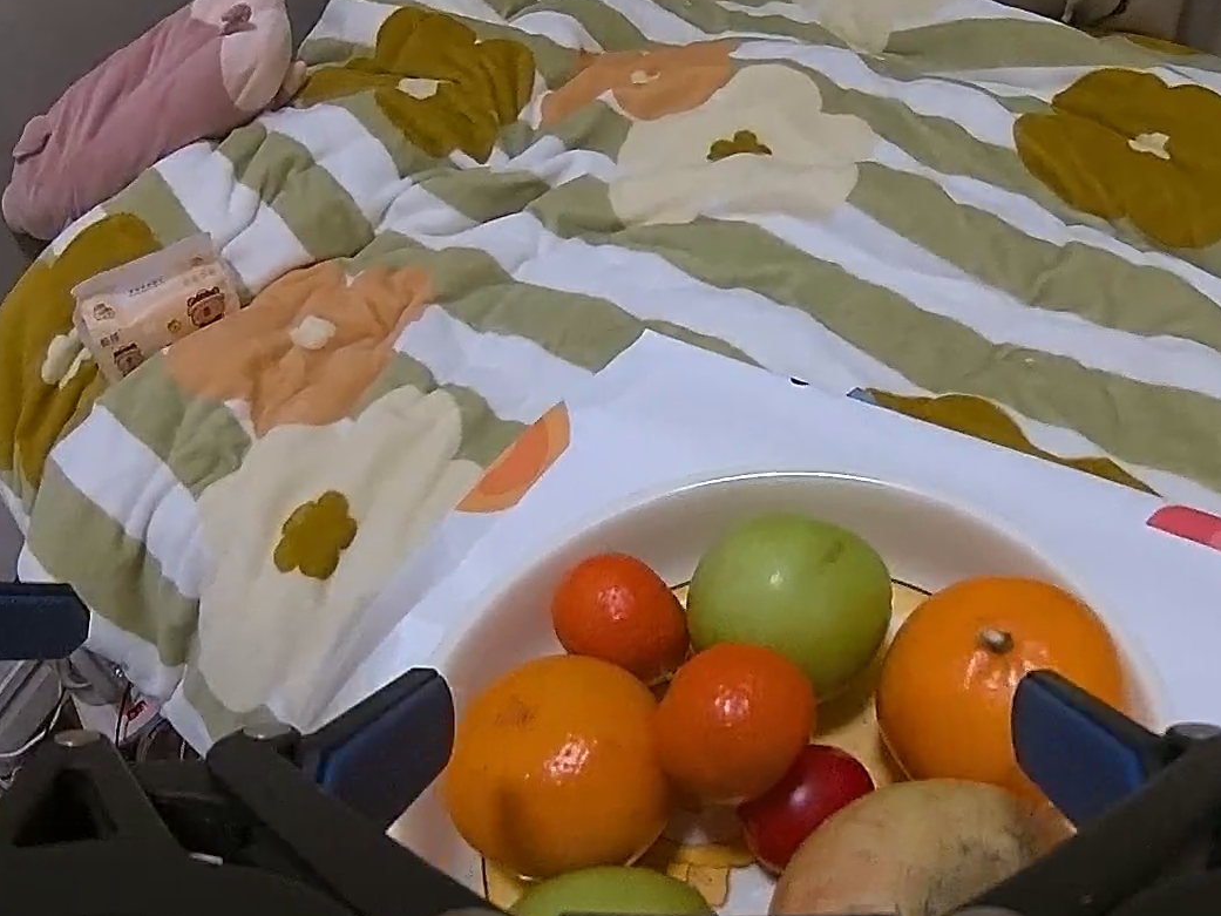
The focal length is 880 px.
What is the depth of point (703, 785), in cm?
18.4
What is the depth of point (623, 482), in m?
0.310
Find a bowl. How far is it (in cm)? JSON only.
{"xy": [521, 588], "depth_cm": 24.4}
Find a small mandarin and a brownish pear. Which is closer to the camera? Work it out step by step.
Small mandarin: pixel (733, 719), depth ~ 18.1 cm
Brownish pear: pixel (929, 855), depth ~ 14.9 cm
Depths: 14.9 < 18.1
Closer to the camera: brownish pear
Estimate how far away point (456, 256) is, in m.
0.773
